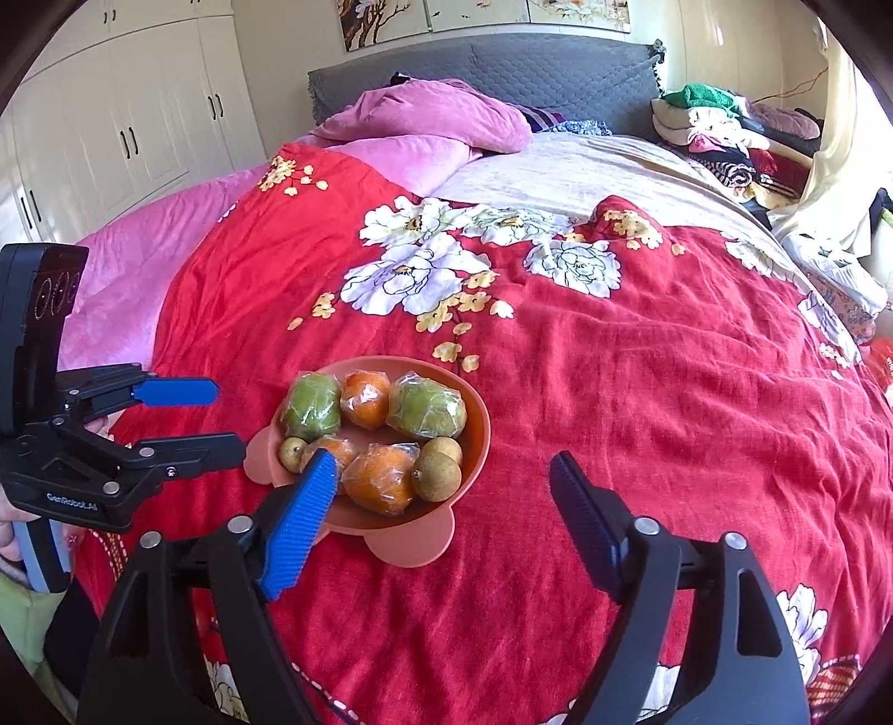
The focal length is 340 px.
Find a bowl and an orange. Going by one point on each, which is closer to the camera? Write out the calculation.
Bowl: pixel (411, 540), depth ≈ 15.7 cm
Orange: pixel (364, 391), depth ≈ 22.1 cm
Comparison: 15.7 < 22.1
Closer: bowl
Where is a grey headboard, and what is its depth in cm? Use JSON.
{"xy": [556, 84], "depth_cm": 125.3}
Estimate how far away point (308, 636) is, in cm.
13.4
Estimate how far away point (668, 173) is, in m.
0.66
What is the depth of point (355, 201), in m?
0.44
